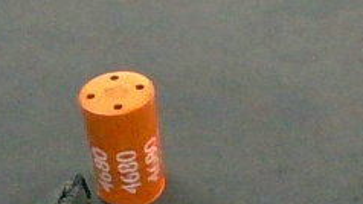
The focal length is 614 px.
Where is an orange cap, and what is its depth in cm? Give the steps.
Pixel: (125, 142)
Endpoints: (90, 147), (159, 134)
Apparent size = sqrt((159 - 90)^2 + (147 - 134)^2) = 70 px
Real size: about 4.2 cm
Depth = focal length * real size / apparent size = 614 * 4.2 / 70 = 36.8 cm
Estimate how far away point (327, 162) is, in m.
0.436
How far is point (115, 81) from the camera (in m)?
0.377
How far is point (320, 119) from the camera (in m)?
0.481
